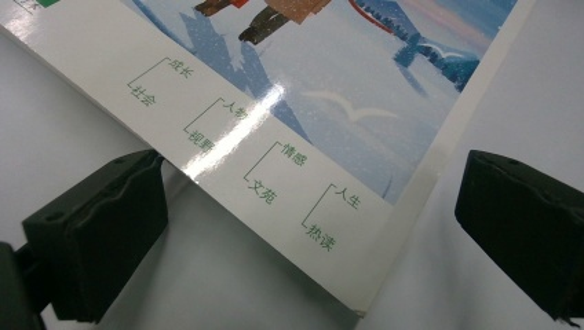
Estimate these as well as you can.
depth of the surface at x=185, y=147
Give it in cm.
8.7 cm

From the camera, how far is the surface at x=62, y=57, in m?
0.106 m

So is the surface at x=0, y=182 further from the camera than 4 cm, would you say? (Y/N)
Y

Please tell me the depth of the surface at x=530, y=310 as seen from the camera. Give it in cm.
11.0 cm

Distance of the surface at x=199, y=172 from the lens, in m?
0.084 m

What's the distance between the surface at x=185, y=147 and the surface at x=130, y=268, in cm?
3.5 cm

